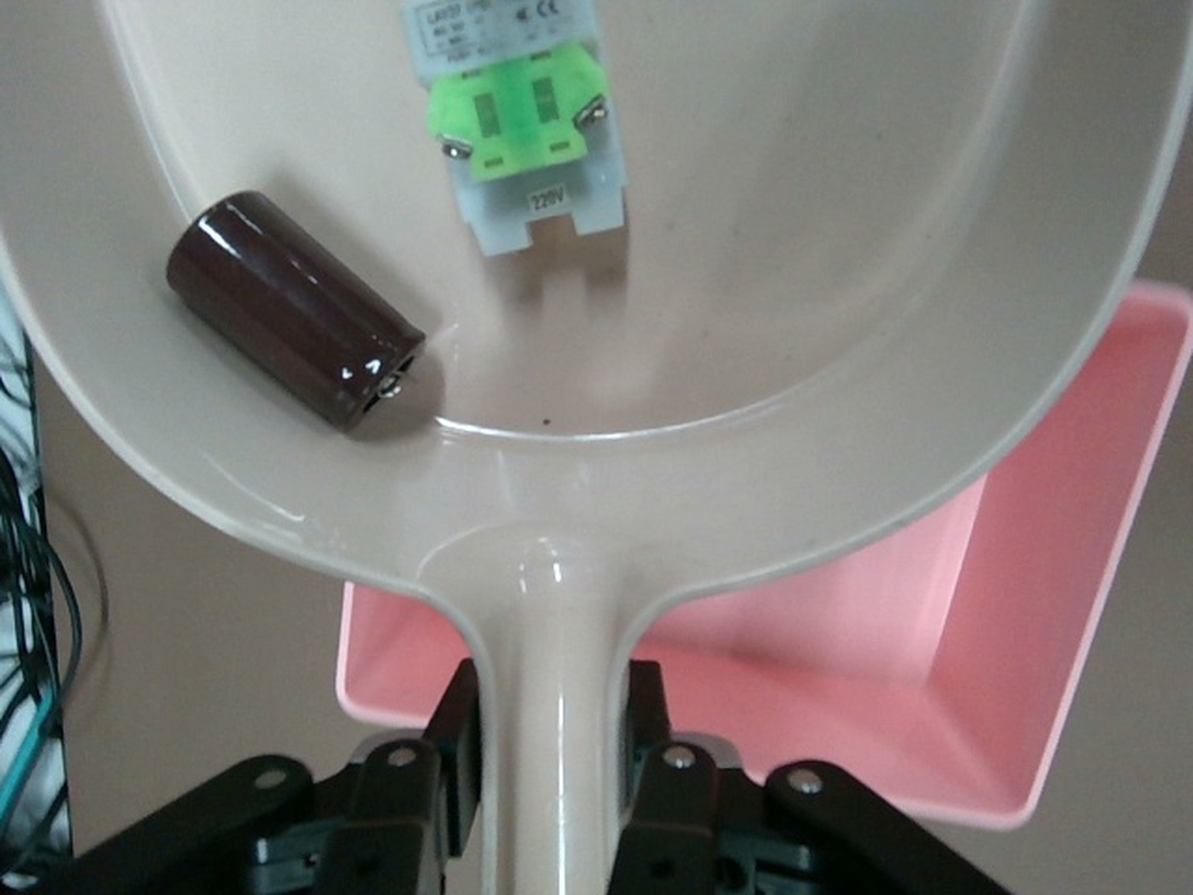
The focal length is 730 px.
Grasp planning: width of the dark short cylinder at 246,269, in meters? 0.029 meters
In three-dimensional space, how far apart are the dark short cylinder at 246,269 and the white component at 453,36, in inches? 2.7 inches
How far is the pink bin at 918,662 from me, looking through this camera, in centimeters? 40.8 centimeters
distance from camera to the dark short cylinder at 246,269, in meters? 0.157 meters
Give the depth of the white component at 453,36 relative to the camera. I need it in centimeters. 15.5 centimeters
